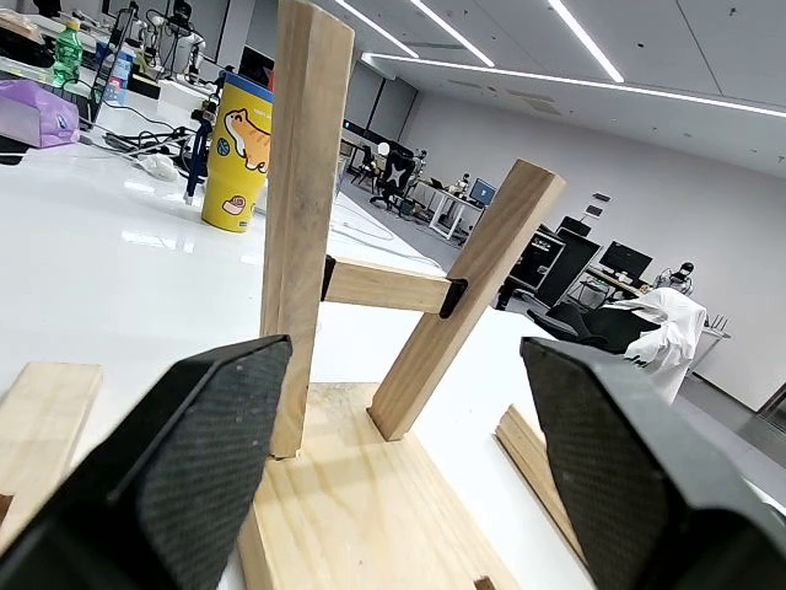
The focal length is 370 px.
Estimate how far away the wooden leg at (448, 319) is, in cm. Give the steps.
Real span ~ 21.4 cm
Endpoints: (380, 430), (542, 169)
Span in pixels = sqrt((542 - 380)**2 + (430 - 169)**2) = 307 px
Distance from the camera = focal length * real span / span in pixels = 370 * 21.4 / 307 = 25.8 cm
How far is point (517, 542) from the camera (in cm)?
26.9
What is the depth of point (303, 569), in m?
0.172
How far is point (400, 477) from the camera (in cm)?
24.6
